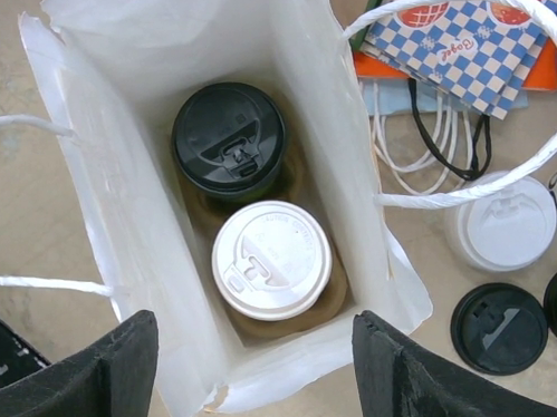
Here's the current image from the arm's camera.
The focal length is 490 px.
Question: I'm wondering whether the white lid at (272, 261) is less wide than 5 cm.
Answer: nope

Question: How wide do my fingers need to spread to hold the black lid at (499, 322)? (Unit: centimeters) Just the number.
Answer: 8.8

